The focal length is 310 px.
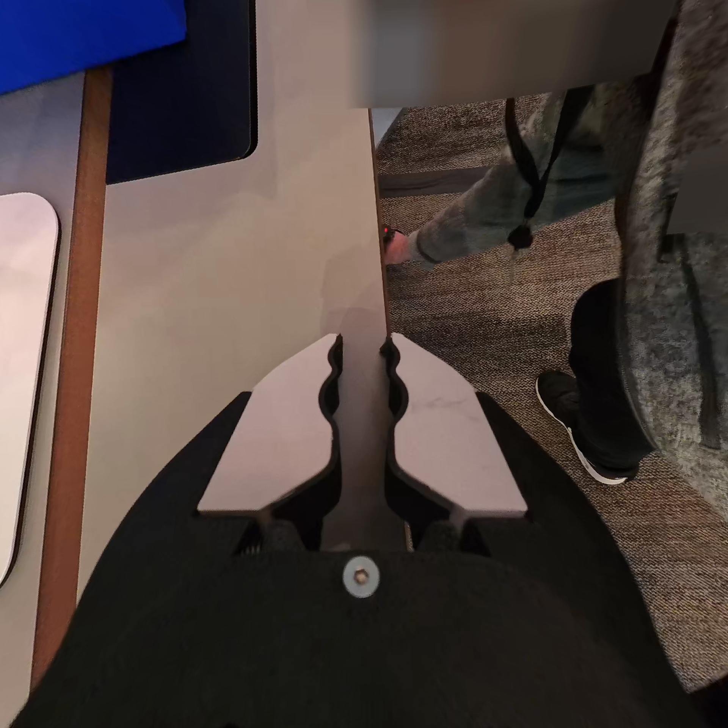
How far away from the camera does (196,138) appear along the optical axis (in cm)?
17.5

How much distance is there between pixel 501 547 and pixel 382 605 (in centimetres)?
2.5

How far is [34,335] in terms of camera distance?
165 mm

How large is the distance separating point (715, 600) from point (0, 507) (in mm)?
1276

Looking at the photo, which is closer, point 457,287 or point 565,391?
point 565,391

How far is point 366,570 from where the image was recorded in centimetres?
5.1

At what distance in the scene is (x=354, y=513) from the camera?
13.2 cm

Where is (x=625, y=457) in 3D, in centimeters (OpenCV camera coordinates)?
(53.9, 19.3, 62.9)

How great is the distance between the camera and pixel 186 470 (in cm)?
7.0

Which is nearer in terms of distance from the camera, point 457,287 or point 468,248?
point 468,248

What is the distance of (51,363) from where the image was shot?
6.55 inches

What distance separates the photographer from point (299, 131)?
0.544ft

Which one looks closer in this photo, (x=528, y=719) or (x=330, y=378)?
(x=528, y=719)

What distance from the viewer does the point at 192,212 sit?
0.552ft

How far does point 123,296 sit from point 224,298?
60 mm

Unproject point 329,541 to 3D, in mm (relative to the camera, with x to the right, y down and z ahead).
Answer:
(-15, 77, 132)

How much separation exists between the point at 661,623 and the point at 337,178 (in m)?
1.19

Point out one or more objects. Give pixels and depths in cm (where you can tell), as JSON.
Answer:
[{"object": "blue sheet", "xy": [79, 35], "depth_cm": 17.6}, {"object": "brown strip", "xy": [87, 275], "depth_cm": 17.2}, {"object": "dark navy mat", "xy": [181, 98], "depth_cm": 18.1}, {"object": "grey-green sleeve", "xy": [453, 232], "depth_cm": 59.2}, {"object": "white rounded slab", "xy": [23, 354], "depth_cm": 16.4}, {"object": "black shoe", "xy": [571, 425]}]
